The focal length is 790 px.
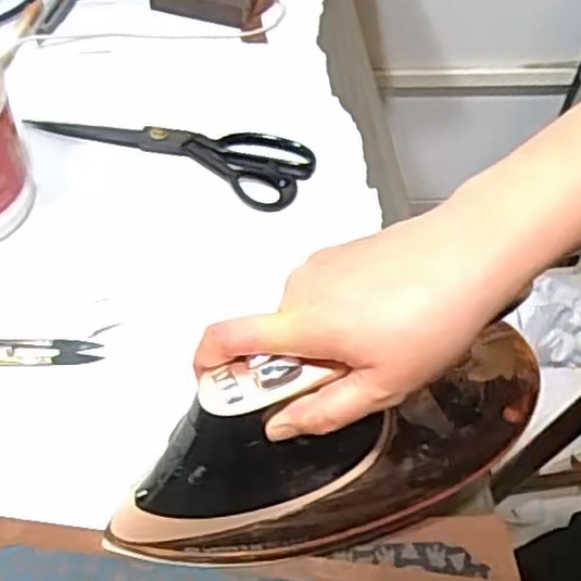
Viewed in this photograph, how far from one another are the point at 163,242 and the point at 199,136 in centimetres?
12.1

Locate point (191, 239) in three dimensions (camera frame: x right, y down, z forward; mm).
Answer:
(-80, -41, 634)

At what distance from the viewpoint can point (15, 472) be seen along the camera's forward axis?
523 millimetres

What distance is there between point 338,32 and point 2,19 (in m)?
0.340

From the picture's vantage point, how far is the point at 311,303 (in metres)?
0.351

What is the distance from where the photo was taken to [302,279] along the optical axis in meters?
0.360

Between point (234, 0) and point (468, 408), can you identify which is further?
point (234, 0)

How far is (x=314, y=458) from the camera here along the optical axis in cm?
41.0

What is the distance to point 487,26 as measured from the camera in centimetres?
131.7

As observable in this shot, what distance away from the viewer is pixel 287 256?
626 millimetres

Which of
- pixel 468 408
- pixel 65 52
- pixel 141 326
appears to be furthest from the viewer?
pixel 65 52

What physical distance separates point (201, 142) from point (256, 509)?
1.262ft

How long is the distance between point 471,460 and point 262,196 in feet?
1.041

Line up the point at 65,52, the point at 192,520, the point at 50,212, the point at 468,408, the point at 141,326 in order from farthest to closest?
the point at 65,52 > the point at 50,212 > the point at 141,326 > the point at 468,408 > the point at 192,520

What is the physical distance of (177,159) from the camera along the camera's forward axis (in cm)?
69.1

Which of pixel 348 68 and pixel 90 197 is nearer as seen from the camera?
pixel 90 197

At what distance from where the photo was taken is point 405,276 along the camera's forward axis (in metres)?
0.340

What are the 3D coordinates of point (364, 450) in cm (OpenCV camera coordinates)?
(3.9, 8.4, 41.0)

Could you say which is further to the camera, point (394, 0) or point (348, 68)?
point (394, 0)

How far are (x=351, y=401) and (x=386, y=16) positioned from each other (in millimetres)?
1049

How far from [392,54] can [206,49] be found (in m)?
0.601

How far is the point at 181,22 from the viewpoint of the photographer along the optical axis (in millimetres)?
820

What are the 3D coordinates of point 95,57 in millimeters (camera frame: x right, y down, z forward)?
(-190, -226, 776)
